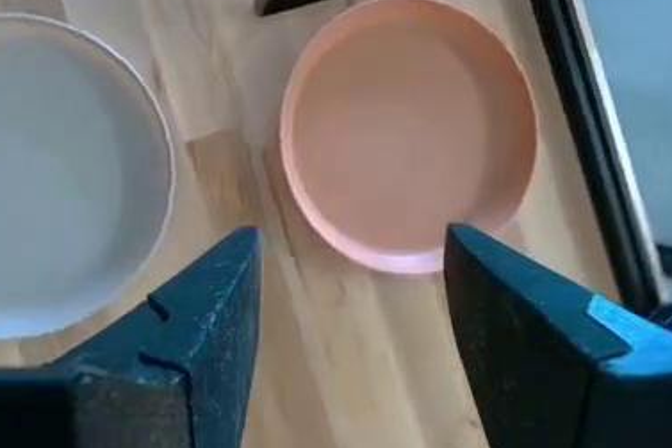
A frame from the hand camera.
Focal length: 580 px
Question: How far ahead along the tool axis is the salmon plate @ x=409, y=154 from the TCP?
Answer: About 28.7 cm, forward only.

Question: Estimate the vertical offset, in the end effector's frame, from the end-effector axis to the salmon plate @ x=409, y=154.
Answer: Move the gripper 9.1 cm down.

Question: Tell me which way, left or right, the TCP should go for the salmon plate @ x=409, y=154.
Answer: My answer: right.

